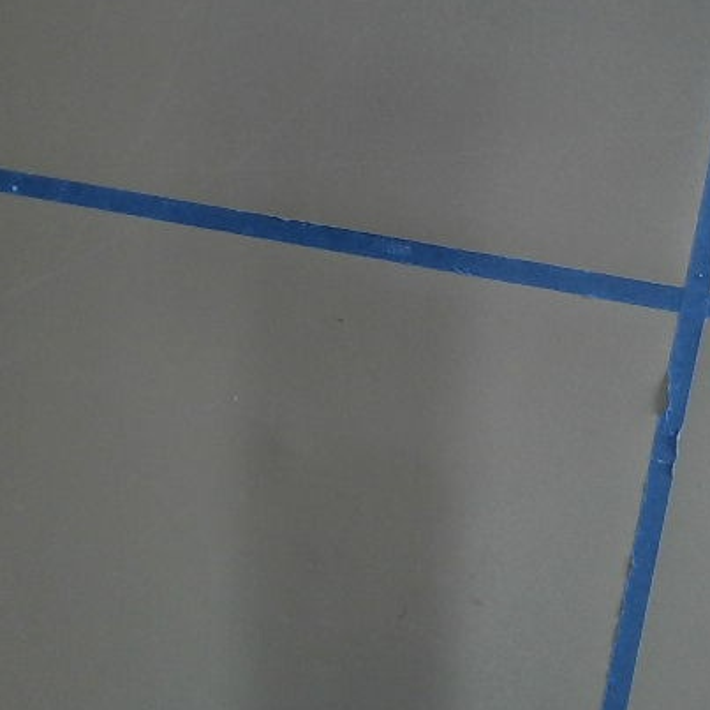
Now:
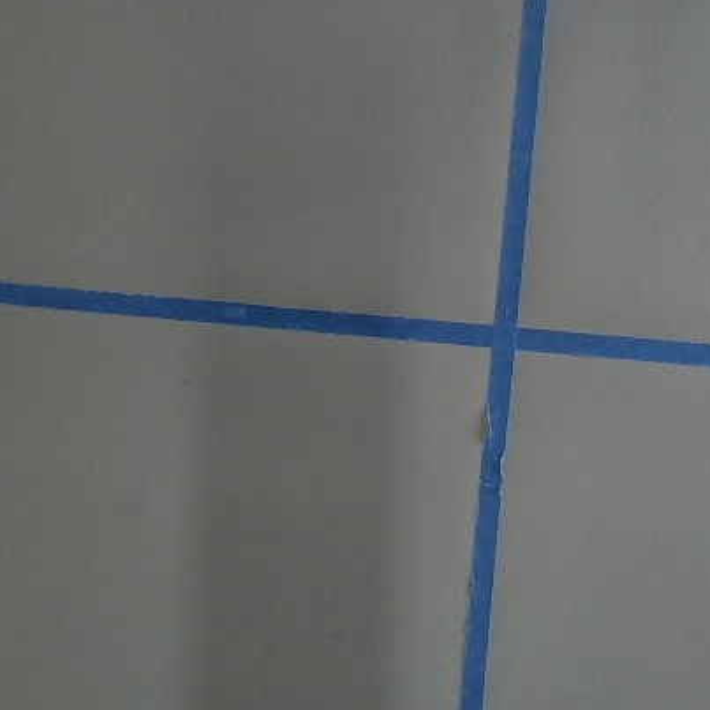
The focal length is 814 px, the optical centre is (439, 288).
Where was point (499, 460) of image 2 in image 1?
[675, 435]
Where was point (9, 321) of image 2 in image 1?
[152, 237]
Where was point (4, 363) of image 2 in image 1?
[143, 282]
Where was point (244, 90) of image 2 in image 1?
[429, 4]
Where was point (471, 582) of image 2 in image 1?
[630, 562]
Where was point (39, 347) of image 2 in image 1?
[182, 268]
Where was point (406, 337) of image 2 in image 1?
[585, 292]
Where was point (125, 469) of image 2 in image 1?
[265, 407]
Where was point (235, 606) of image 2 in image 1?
[371, 564]
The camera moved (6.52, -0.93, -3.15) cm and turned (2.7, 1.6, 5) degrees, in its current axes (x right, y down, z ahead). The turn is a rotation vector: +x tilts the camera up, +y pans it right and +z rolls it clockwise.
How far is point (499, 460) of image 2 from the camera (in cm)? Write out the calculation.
Same point in image 1: (675, 435)
Lens distortion: small
With the camera's turn undone = (675, 435) rotated by (-2.7, -1.6, -5) degrees = (666, 453)
Disparity in x = 666 - 499 = 167 px
Pixels from centre = 666 - 439 = 227 px
Depth = (focal length × move right - pixels from centre × move ahead) / disparity = (814 × 6.52 - 227 × (-3.15)) / 167 = (5307.28 - (-715.05)) / 167 = 6022.33 / 167 = 36.1 cm
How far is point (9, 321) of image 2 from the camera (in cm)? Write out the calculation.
Same point in image 1: (152, 237)
Lens distortion: small
With the camera's turn undone = (152, 237) rotated by (-2.7, -1.6, -5) degrees = (125, 301)
Disparity in x = 125 - 9 = 116 px
Pixels from centre = 125 - 439 = -314 px
Depth = (focal length × move right - pixels from centre × move ahead) / disparity = (814 × 6.52 - (-314) × (-3.15)) / 116 = (5307.28 - 989.1) / 116 = 4318.18 / 116 = 37.2 cm
